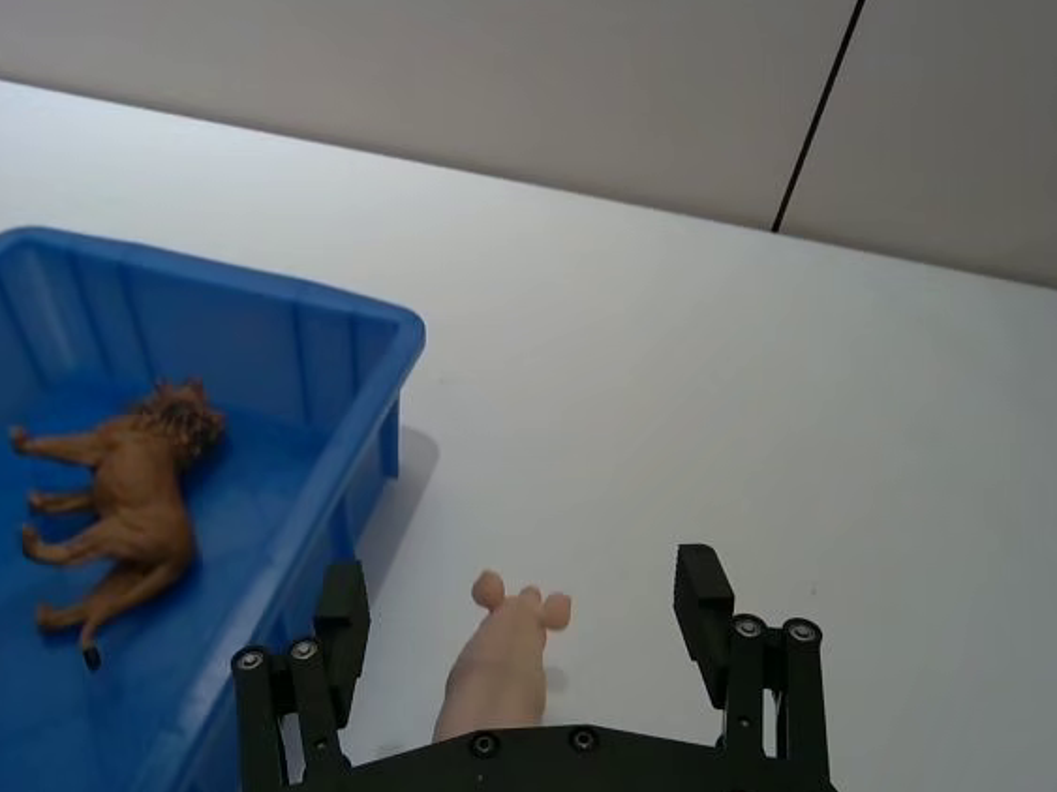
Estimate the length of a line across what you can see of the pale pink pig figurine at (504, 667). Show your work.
True span: about 2.5 cm
Edges: (460, 655), (545, 678)
Span in pixels = sqrt((545 - 460)^2 + (678 - 655)^2) = 88 px
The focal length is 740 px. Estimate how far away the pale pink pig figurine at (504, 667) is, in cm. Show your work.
Distance = focal length * true span / span in pixels = 740 * 2.5 / 88 = 21.0 cm
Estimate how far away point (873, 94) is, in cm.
43.1
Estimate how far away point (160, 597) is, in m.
0.262
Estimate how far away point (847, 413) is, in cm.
37.0
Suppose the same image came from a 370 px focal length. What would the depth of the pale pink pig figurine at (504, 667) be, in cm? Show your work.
Distance = focal length * true span / span in pixels = 370 * 2.5 / 88 = 10.5 cm
